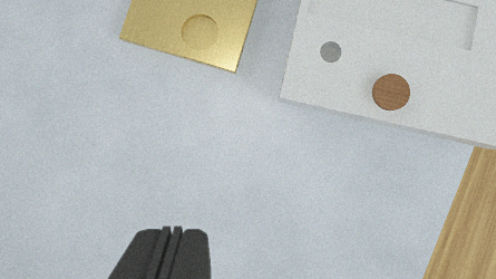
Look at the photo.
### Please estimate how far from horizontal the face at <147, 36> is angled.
0 degrees

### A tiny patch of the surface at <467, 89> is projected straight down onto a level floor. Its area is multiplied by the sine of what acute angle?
90 degrees

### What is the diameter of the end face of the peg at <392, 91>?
1 inch

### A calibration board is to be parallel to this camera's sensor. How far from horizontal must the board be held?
2 degrees

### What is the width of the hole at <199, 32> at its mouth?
1 inch

